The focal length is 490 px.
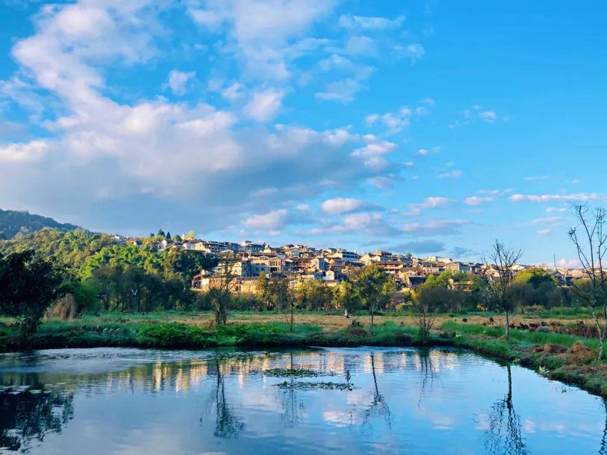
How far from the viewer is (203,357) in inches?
1017

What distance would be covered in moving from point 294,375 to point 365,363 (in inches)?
213

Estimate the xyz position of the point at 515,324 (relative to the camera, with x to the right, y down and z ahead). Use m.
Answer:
(19.80, 9.11, 45.84)

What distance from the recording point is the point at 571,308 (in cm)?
6694

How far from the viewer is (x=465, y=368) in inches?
912

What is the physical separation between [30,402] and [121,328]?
759 inches

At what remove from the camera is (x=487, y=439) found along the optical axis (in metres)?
11.9

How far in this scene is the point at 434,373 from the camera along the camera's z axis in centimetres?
2148

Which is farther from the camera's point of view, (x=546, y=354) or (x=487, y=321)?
(x=487, y=321)

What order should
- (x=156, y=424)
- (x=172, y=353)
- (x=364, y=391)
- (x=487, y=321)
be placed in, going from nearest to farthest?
(x=156, y=424)
(x=364, y=391)
(x=172, y=353)
(x=487, y=321)

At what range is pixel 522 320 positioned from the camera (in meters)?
53.3

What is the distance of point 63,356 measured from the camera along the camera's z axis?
2590 cm

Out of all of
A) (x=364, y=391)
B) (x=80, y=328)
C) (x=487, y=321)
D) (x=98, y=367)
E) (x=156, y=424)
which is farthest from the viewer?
(x=487, y=321)

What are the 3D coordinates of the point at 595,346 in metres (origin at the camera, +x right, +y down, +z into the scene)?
(14.00, 5.72, 23.65)

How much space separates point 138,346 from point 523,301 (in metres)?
65.1

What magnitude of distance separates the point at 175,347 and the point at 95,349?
471cm

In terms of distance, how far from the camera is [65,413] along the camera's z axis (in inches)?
542

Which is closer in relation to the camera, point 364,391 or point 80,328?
point 364,391

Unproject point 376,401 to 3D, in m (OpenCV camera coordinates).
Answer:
(2.36, 5.60, 15.75)

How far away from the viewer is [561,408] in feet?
49.6

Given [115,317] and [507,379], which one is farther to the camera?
[115,317]

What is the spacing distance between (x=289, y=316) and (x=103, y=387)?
45422mm

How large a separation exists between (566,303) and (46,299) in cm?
7297
